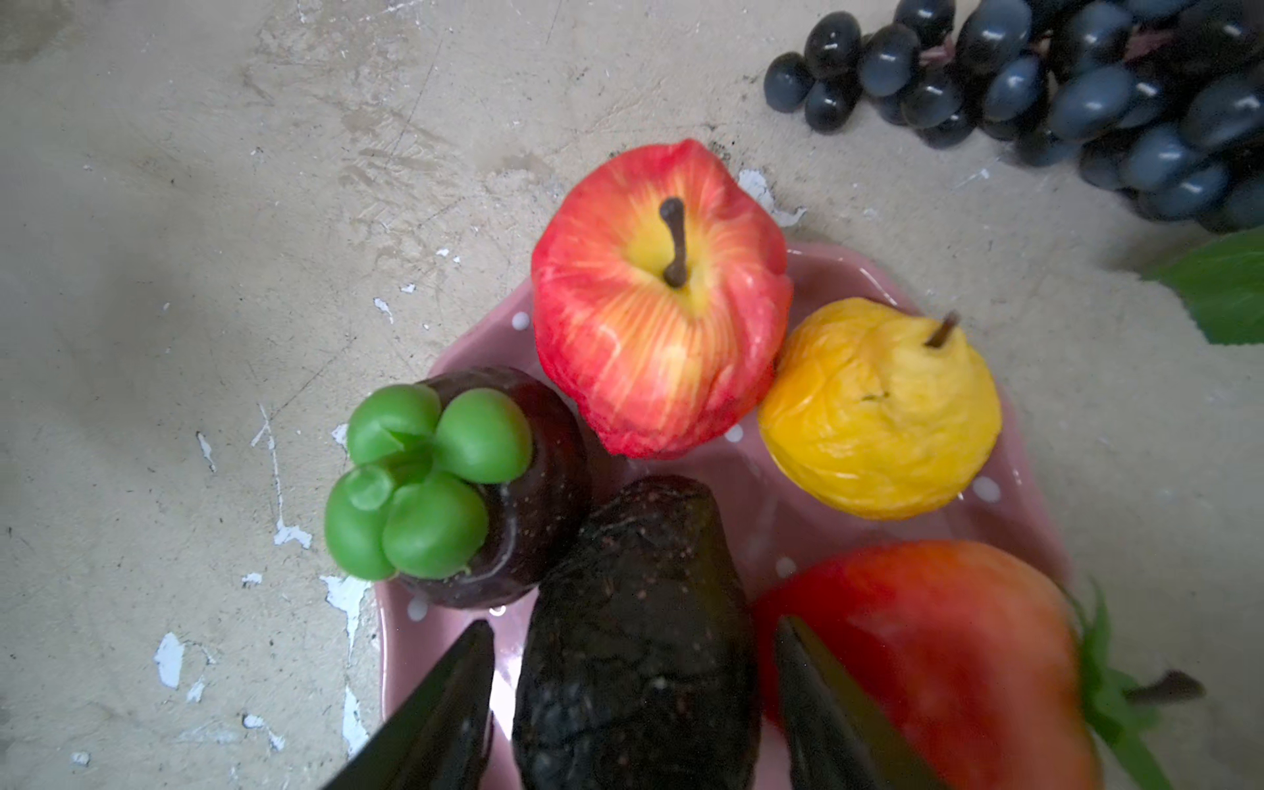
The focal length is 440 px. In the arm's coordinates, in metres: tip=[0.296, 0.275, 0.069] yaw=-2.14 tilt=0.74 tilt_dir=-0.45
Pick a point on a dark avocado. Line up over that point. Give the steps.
Dark avocado: at (636, 684)
Spot straight below the gripper: (632, 648)
Error right in the picture ≈ 0.001 m
Error up in the picture ≈ -0.004 m
Picture right, in the arm's axes = (cos(yaw), sin(yaw)) = (cos(-2.14), sin(-2.14)) = (-0.539, -0.842)
Picture up, in the arm's axes = (-sin(yaw), cos(yaw)) = (0.842, -0.539)
Move = error right × picture right + error up × picture up = 0.001 × (-0.539, -0.842) + (-0.004) × (0.842, -0.539) = (-0.004, 0.001) m
Target = tip + move = (0.296, 0.275) + (-0.004, 0.001) = (0.292, 0.276) m
Length of the move = √((-0.004)² + 0.001²) = 0.004 m
Lined up before the move (within 0.02 m)? 0.004 < 0.02, so yes
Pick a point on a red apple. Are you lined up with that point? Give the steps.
Red apple: at (656, 301)
Spot straight below the gripper: (632, 648)
Error right in the picture ≈ 0.007 m
Error up in the picture ≈ 0.063 m
Picture right, in the arm's axes = (cos(yaw), sin(yaw)) = (cos(-2.14), sin(-2.14)) = (-0.539, -0.842)
Picture up, in the arm's axes = (-sin(yaw), cos(yaw)) = (0.842, -0.539)
Move = error right × picture right + error up × picture up = 0.007 × (-0.539, -0.842) + 0.063 × (0.842, -0.539) = (0.049, -0.040) m
Target = tip + move = (0.296, 0.275) + (0.049, -0.040) = (0.345, 0.235) m
Length of the move = √(0.049² + (-0.040)²) = 0.063 m
Lined up (within 0.02 m)? 0.063 ≥ 0.02, so no
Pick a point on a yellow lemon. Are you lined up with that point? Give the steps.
Yellow lemon: at (880, 411)
Spot straight below the gripper: (632, 648)
Error right in the picture ≈ 0.054 m
Error up in the picture ≈ 0.046 m
Picture right, in the arm's axes = (cos(yaw), sin(yaw)) = (cos(-2.14), sin(-2.14)) = (-0.539, -0.842)
Picture up, in the arm's axes = (-sin(yaw), cos(yaw)) = (0.842, -0.539)
Move = error right × picture right + error up × picture up = 0.054 × (-0.539, -0.842) + 0.046 × (0.842, -0.539) = (0.010, -0.070) m
Target = tip + move = (0.296, 0.275) + (0.010, -0.070) = (0.306, 0.205) m
Length of the move = √(0.010² + (-0.070)²) = 0.071 m
Lined up (within 0.02 m)? 0.071 ≥ 0.02, so no
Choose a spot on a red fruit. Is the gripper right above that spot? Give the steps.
Red fruit: at (945, 649)
Spot straight below the gripper: (632, 648)
Error right in the picture ≈ 0.063 m
Error up in the picture ≈ 0.001 m
Picture right, in the arm's axes = (cos(yaw), sin(yaw)) = (cos(-2.14), sin(-2.14)) = (-0.539, -0.842)
Picture up, in the arm's axes = (-sin(yaw), cos(yaw)) = (0.842, -0.539)
Move = error right × picture right + error up × picture up = 0.063 × (-0.539, -0.842) + 0.001 × (0.842, -0.539) = (-0.033, -0.054) m
Target = tip + move = (0.296, 0.275) + (-0.033, -0.054) = (0.263, 0.221) m
Length of the move = √((-0.033)² + (-0.054)²) = 0.063 m
Lined up (within 0.02 m)? 0.063 ≥ 0.02, so no
